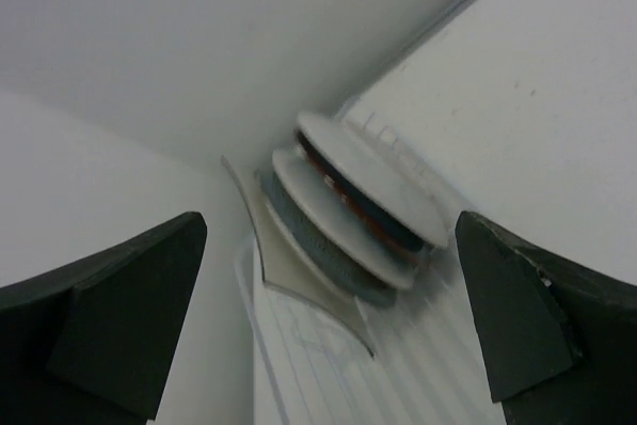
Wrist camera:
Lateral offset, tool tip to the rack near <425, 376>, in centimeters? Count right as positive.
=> 9.5
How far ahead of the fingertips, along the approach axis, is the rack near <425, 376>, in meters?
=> 0.034
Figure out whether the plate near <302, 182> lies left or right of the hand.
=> left
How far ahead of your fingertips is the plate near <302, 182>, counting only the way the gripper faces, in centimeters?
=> 16.6
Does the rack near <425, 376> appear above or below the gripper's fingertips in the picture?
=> below
